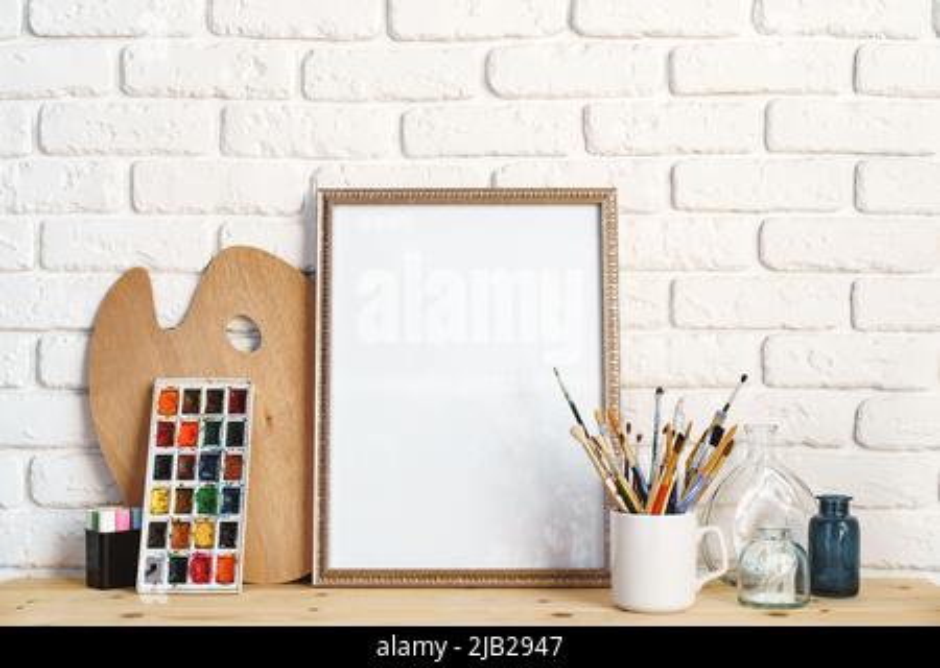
1. Jaw opening for the clear glass bottle at (755, 499)?
1. 0.2 ft
2. 0.3 ft
3. 0.1 ft
4. 0.7 ft
2
2. Estimate the actual length of the small teal glass bottle at (834, 550).
0.3 ft
3. Looking at this photo, what's the depth of the paintbrush at (711, 433)?
1. 0.8 ft
2. 1.5 ft
3. 5.0 ft
4. 2.8 ft
3
4. Check whether the width of the white ceramic mug is under 0.6 ft.
1. Yes
2. No
1
5. The clear glass bottle at (755, 499) — how long is it?
1. 0.3 ft
2. 0.5 ft
2
6. Would the wooden artist palette go between two walls 1 ft apart?
1. Yes
2. No
1
7. Camera distance of the white ceramic mug?
1. 10.7 ft
2. 4.9 ft
3. 51.6 ft
4. 23.5 ft
2
8. Would the small teal glass bottle at (834, 550) go between two walls 0.1 ft apart?
1. No
2. Yes
1
